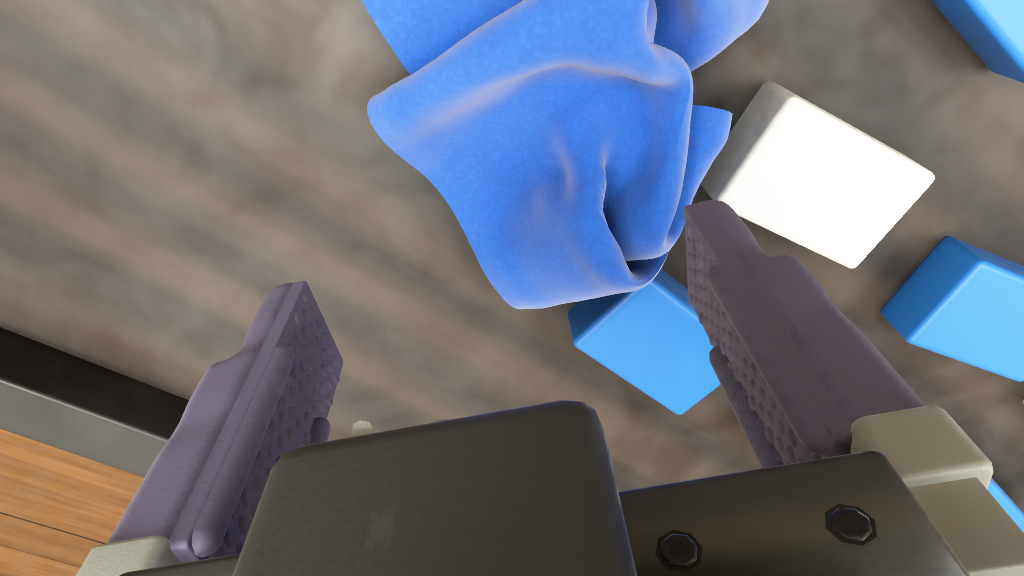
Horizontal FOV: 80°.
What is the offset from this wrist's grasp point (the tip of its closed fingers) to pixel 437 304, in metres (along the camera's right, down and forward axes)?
(-0.035, 0.008, 0.148)

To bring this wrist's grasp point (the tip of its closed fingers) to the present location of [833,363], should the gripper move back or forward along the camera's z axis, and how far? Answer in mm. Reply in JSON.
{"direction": "back", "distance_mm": 64}

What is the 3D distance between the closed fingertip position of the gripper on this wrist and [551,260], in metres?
0.097

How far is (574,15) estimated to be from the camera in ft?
0.621

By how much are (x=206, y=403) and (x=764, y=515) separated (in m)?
0.101

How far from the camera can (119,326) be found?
1.003 feet

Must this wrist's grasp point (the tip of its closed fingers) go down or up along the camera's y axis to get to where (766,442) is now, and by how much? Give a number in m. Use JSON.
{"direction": "down", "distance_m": 0.028}

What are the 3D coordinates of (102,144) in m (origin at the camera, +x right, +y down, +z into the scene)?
(-0.172, -0.060, 0.256)

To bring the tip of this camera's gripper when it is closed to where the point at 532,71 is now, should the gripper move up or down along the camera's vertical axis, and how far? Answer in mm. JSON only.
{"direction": "up", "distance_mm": 74}

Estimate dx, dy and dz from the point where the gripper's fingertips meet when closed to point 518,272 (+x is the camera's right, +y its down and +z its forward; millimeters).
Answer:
(5, -7, 109)

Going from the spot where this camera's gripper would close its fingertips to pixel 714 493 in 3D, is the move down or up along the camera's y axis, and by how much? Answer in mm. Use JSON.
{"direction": "down", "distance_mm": 23}

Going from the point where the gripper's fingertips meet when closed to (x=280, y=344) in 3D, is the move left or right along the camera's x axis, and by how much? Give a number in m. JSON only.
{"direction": "left", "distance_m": 0.048}

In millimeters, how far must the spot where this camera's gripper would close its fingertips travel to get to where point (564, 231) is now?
89

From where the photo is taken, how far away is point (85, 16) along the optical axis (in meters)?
0.229

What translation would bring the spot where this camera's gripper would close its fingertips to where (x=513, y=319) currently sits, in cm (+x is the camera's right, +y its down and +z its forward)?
(0.3, 1.6, 15.5)

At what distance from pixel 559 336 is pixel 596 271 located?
0.278 ft

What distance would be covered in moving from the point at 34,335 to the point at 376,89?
22.1 centimetres

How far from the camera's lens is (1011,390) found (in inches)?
13.98

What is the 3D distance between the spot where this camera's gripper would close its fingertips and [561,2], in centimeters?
9.6

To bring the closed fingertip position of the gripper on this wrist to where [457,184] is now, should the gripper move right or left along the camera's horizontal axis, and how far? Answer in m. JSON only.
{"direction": "left", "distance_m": 0.021}
